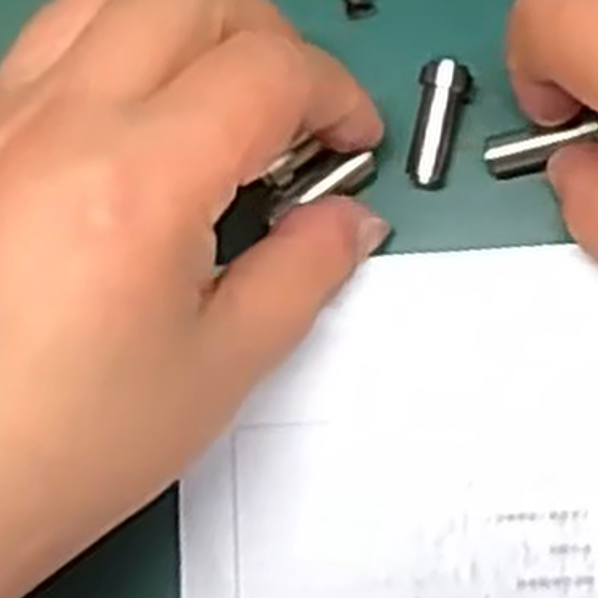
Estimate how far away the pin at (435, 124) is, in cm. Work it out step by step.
Edges: (449, 58), (429, 190)
Real size ≈ 3.0 cm
Size in pixels = sqrt((449 - 429)^2 + (190 - 58)^2) = 134 px
Focal length ≈ 1290 px
Distance from the camera = focal length * real size / size in pixels = 1290 * 3.0 / 134 = 28.9 cm
